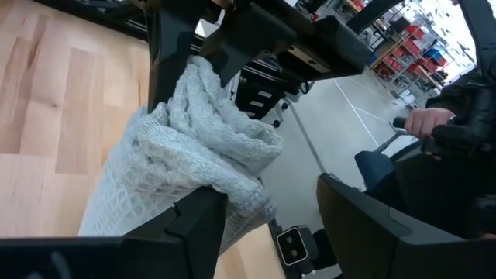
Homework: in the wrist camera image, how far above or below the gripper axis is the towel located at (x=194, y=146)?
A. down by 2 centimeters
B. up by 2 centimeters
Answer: B. up by 2 centimeters
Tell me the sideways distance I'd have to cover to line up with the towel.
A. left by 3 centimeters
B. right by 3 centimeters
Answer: A. left by 3 centimeters
